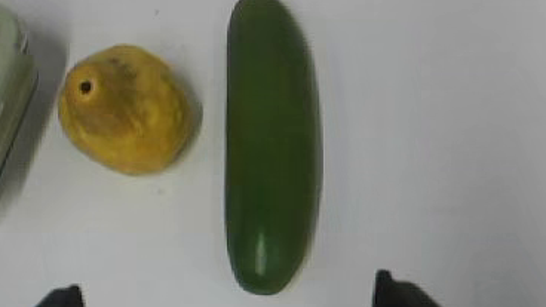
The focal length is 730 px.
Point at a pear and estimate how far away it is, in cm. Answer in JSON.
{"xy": [128, 109], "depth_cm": 36.9}
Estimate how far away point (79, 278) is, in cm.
40.3
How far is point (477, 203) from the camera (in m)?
0.37
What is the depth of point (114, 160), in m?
0.39
